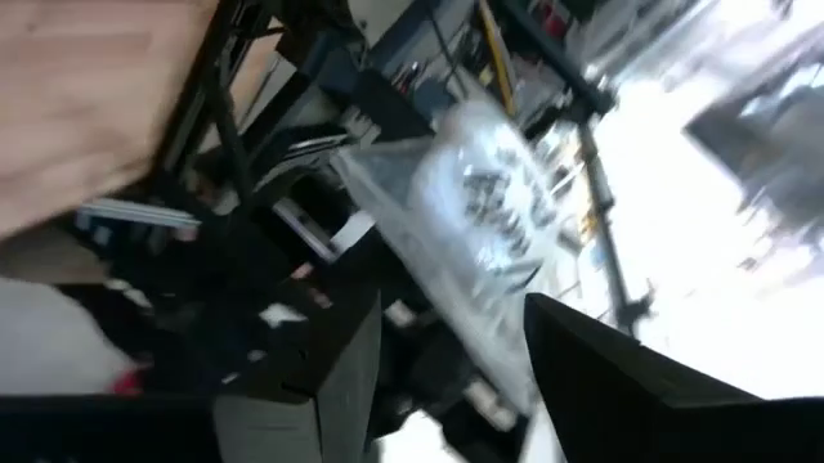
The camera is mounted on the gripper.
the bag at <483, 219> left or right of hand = right
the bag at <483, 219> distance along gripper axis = 27 millimeters
